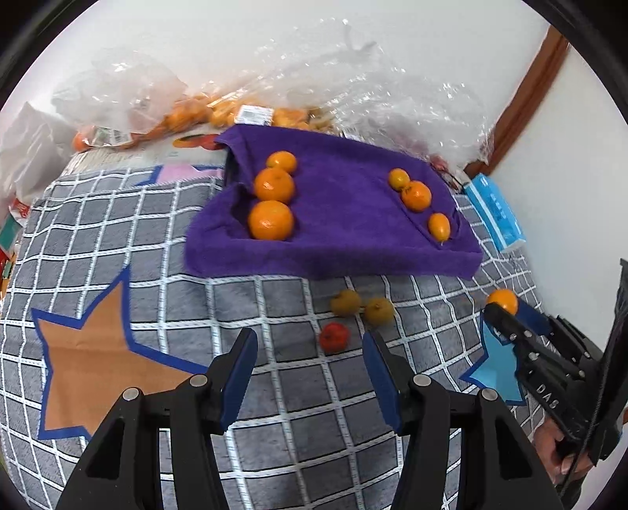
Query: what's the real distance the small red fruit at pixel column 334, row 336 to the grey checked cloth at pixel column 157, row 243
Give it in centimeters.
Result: 17.4 centimeters
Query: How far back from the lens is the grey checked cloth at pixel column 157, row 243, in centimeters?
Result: It's roughly 18.8 centimeters from the lens.
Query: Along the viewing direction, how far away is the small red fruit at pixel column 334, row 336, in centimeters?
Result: About 17.7 centimeters.
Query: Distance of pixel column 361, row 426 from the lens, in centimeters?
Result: Depth: 15.3 centimeters.
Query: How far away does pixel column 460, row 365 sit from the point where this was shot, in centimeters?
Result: 21.0 centimeters from the camera.
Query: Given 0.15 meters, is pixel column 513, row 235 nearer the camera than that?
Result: nope
